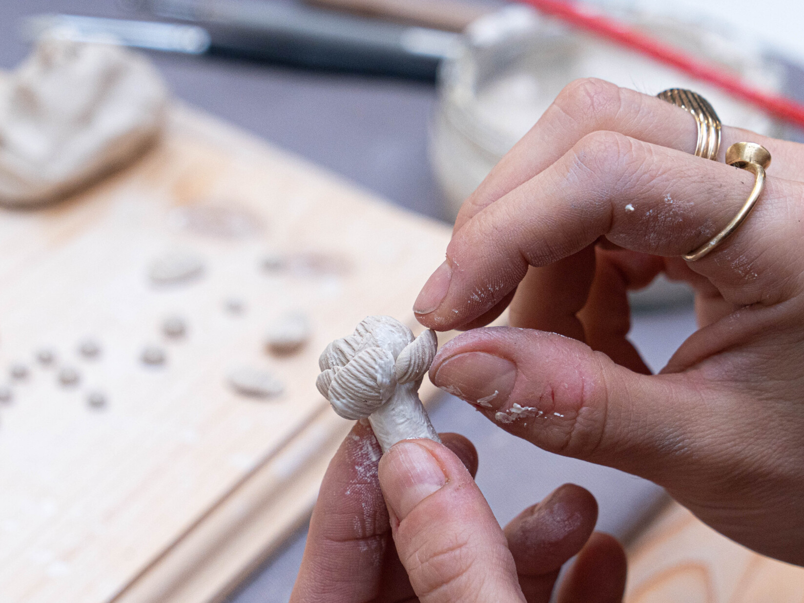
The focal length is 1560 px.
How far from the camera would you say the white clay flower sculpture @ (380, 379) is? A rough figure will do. 30 centimeters
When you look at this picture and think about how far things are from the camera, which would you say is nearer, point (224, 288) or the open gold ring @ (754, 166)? The open gold ring @ (754, 166)
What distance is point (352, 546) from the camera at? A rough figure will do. 31 centimeters
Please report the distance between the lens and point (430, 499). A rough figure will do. 28 centimeters
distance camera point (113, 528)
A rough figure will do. 37 centimeters
